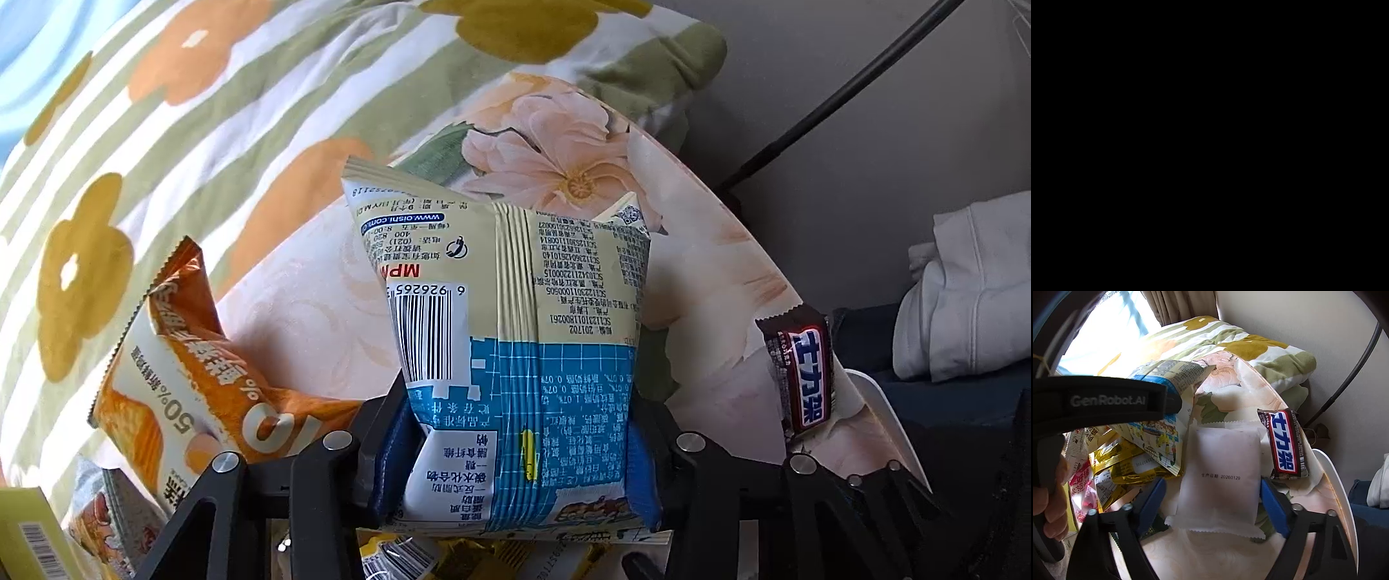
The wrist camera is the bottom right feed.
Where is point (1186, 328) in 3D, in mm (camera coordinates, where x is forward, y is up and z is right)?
(652, 761, -168)

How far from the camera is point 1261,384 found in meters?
0.15

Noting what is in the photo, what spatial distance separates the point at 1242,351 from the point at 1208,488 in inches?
18.28

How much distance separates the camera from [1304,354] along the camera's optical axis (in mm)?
299

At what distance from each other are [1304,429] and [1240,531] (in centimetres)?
59.2

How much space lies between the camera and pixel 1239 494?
94mm

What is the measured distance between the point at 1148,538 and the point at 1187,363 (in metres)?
0.20

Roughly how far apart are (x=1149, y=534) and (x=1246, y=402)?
0.655ft

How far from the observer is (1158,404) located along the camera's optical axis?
6.0 cm

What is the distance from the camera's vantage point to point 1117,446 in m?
0.13

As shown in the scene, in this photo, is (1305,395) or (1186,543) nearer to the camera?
(1186,543)

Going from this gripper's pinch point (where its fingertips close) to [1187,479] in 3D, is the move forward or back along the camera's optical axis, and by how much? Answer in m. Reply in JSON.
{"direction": "back", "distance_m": 0.028}

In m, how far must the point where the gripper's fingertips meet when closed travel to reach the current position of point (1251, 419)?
0.08

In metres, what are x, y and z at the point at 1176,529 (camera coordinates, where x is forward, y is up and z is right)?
(0.122, -0.091, -0.037)

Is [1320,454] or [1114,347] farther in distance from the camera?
[1114,347]

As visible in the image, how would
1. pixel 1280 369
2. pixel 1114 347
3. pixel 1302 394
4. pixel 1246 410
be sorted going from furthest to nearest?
1. pixel 1114 347
2. pixel 1302 394
3. pixel 1280 369
4. pixel 1246 410

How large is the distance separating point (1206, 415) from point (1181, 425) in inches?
2.13

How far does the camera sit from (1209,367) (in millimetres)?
141

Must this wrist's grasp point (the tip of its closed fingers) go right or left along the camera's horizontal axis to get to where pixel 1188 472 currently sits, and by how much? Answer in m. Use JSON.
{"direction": "left", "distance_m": 0.019}

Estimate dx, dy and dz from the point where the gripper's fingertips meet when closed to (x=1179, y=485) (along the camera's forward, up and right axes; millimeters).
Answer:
(10, -9, -35)

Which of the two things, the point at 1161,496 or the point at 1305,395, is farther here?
the point at 1305,395

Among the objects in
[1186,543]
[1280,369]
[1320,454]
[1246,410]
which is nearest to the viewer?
[1320,454]

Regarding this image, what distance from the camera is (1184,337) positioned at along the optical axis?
596 millimetres

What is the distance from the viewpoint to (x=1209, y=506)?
0.09 m

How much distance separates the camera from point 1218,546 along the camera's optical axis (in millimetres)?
108

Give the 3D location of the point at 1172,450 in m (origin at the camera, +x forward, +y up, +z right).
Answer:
(0.102, -0.005, -0.029)

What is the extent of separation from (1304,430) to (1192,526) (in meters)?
0.62
